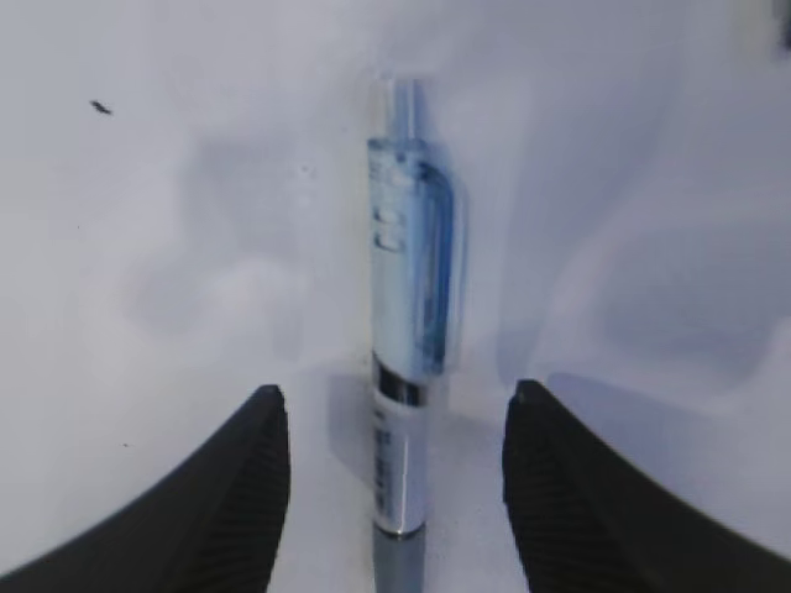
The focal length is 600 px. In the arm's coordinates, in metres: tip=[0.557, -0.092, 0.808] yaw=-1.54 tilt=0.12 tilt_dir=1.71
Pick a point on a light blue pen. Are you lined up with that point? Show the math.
Light blue pen: at (410, 192)
Where the gripper would land: (392, 396)
Offset right in the picture ≈ 0.002 m
Offset up in the picture ≈ 0.042 m
Picture right, in the arm's axes = (cos(yaw), sin(yaw)) = (cos(-1.54), sin(-1.54)) = (0.031, -1.000)
Picture up, in the arm's axes = (-sin(yaw), cos(yaw)) = (1.000, 0.031)
Move = offset right × picture right + offset up × picture up = 0.002 × (0.031, -1.000) + 0.042 × (1.000, 0.031) = (0.042, -0.001) m
Goal = tip + move = (0.557, -0.092) + (0.042, -0.001) = (0.599, -0.093) m
Distance to move = √(0.042² + (-0.001)²) = 0.042 m
Lined up (within 0.02 m)? 0.042 ≥ 0.02, so no
